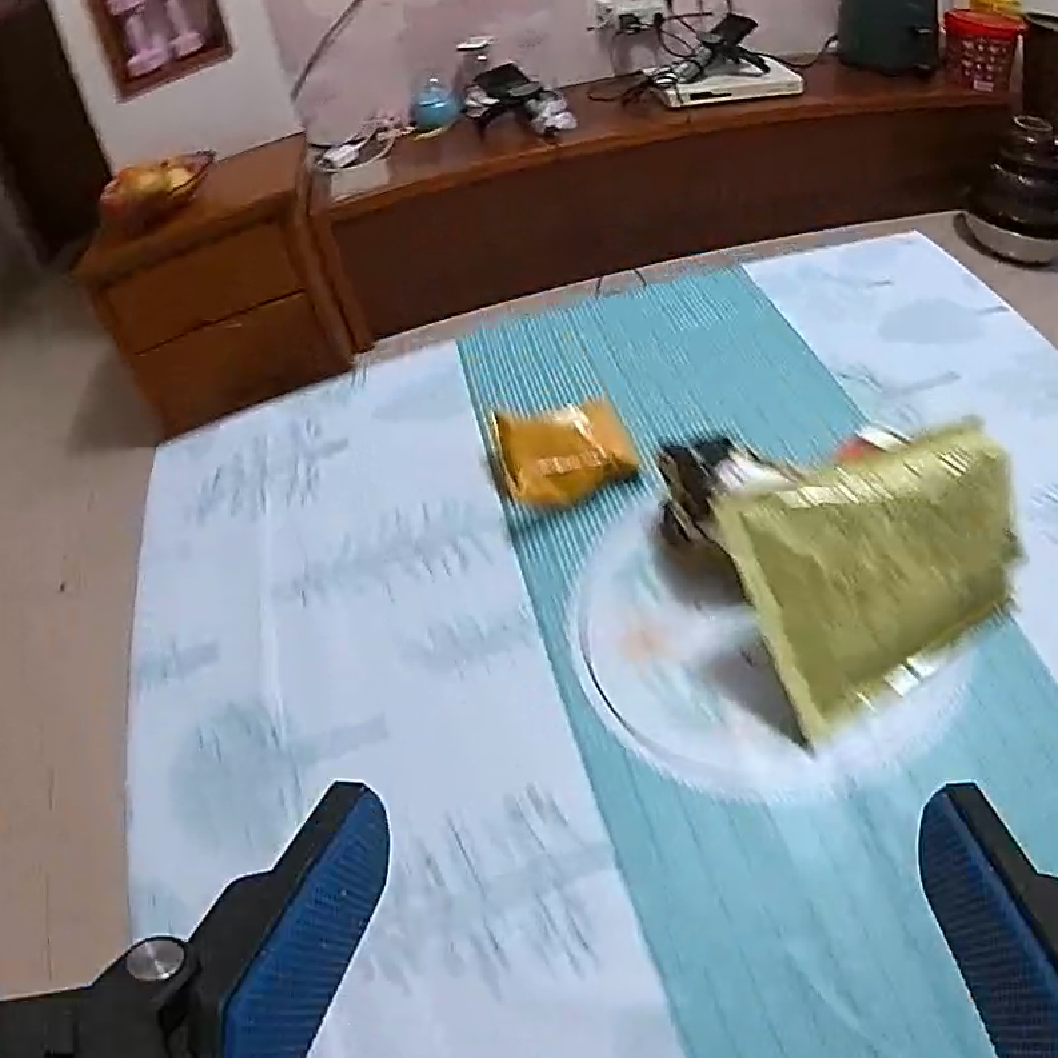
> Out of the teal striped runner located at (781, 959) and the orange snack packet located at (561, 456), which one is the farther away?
The orange snack packet, it's more distant.
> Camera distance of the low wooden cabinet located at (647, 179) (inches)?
61.4 in or so.
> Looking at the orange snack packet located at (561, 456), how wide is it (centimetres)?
Maybe 7.7 cm.
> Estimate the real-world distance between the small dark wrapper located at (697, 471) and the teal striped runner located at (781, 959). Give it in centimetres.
Best guess: 22.3 cm.
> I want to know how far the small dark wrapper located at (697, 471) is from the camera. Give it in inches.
15.3 in or so.
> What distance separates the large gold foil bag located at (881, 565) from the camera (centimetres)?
34.7 cm from the camera.
